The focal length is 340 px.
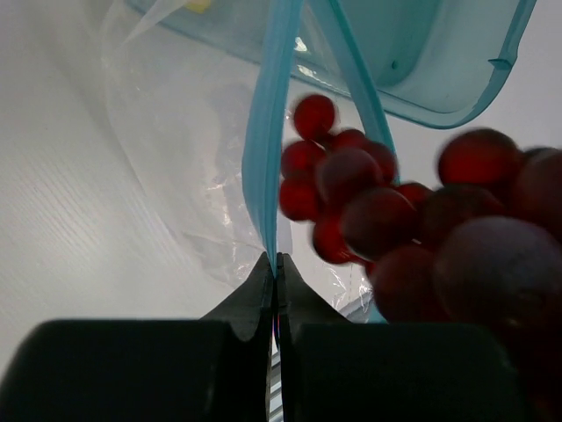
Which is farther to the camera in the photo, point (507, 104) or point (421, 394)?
point (507, 104)

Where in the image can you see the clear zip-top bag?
[190, 159]

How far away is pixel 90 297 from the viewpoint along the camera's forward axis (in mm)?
302

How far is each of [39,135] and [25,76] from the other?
0.04 metres

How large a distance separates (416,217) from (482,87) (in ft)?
0.94

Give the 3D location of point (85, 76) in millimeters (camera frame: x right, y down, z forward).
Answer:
(-145, -101, 250)

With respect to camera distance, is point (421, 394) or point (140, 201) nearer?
point (421, 394)

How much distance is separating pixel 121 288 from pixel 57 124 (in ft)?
0.49

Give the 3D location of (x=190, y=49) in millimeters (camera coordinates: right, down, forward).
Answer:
(-74, -132, 274)

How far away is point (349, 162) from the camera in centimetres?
11.6

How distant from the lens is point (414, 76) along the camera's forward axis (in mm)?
370

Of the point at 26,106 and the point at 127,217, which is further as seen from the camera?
the point at 127,217

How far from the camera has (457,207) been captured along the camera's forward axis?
0.09m

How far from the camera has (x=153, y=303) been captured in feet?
1.08

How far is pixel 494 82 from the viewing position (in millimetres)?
310

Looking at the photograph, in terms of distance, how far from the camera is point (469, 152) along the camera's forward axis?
3.87 inches

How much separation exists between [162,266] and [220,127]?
140mm

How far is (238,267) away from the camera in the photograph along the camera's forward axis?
1.157 feet
